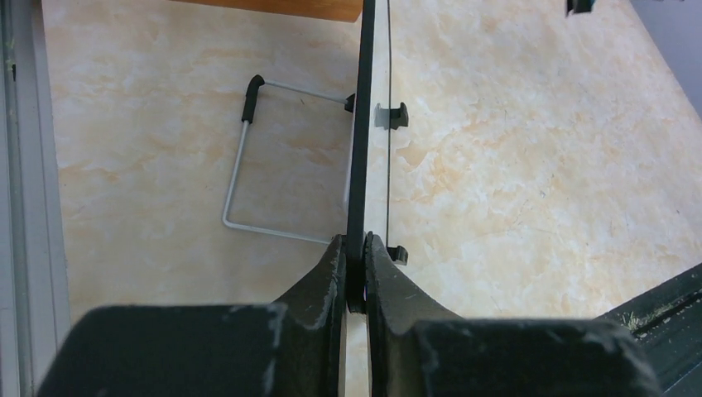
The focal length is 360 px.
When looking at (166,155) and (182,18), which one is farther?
(182,18)

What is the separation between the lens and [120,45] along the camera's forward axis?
1.037ft

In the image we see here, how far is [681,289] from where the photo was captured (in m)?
0.506

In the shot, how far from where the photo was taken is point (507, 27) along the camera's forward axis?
573 mm

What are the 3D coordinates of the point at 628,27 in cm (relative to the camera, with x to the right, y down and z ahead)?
(58.5, -36.9, 76.1)

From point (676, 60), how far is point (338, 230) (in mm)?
971

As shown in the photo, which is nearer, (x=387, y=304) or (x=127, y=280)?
(x=387, y=304)

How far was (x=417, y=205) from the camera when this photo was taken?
15.11 inches

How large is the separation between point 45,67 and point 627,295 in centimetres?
67.7

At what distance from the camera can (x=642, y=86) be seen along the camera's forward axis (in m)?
0.692

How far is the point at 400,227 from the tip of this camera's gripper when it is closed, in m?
0.221

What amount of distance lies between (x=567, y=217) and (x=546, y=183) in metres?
0.052

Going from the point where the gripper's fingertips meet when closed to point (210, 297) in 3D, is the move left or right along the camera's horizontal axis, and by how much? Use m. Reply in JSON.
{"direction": "left", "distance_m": 0.113}

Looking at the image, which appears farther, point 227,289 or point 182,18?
point 182,18

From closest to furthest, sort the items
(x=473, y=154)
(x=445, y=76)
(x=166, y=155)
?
(x=166, y=155) → (x=473, y=154) → (x=445, y=76)

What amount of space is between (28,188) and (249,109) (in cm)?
17.7

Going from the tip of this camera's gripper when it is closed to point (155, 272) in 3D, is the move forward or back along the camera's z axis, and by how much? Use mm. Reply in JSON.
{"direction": "forward", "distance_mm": 118}

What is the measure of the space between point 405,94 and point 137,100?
282 mm

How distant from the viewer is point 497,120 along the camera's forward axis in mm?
484

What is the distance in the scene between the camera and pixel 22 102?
0.272m

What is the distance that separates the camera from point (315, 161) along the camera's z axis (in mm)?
353

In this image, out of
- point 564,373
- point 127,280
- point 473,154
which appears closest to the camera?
point 564,373

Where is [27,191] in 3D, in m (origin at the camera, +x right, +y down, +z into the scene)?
(-0.237, -0.005, 0.254)

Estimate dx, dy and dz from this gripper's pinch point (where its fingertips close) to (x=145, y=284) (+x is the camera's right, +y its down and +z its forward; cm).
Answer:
(-15.7, 4.4, 11.3)

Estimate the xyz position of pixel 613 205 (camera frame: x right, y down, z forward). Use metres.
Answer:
(0.378, 0.010, 0.522)

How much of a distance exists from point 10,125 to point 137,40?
123mm

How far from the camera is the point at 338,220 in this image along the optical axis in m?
0.341
